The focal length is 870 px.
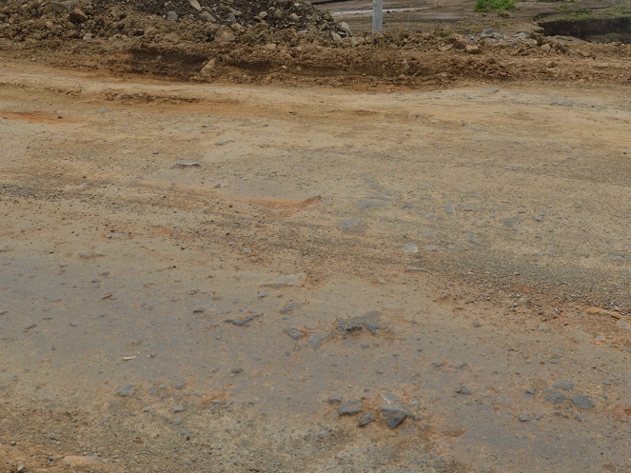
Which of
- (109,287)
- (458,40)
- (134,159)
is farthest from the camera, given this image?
(458,40)

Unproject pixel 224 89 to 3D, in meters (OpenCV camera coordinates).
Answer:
(-1.13, -1.81, 10.70)

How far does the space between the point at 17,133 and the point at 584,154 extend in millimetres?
5617

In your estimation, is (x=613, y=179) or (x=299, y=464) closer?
(x=299, y=464)

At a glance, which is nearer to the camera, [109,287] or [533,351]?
[533,351]

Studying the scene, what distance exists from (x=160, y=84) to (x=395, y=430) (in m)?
8.13

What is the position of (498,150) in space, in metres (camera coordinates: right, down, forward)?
(1.69, -0.79, 7.93)

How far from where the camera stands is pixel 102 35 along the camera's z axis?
13670 millimetres

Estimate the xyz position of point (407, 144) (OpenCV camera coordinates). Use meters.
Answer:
(0.88, -0.88, 8.25)

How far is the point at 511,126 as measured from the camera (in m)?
8.70

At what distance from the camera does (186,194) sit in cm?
708

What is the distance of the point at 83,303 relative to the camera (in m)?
5.36

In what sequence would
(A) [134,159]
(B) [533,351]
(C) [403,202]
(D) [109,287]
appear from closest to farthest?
(B) [533,351]
(D) [109,287]
(C) [403,202]
(A) [134,159]

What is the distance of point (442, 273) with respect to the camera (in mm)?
5562

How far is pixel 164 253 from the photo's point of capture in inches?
236

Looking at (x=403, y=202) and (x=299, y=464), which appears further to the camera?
(x=403, y=202)

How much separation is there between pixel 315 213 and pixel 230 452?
2856 mm

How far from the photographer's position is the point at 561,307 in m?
5.09

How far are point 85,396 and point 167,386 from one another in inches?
16.2

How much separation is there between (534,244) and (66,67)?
27.7 ft

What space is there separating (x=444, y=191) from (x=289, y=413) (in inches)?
125

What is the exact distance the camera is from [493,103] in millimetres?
9677

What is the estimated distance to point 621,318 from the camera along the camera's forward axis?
4.97 m
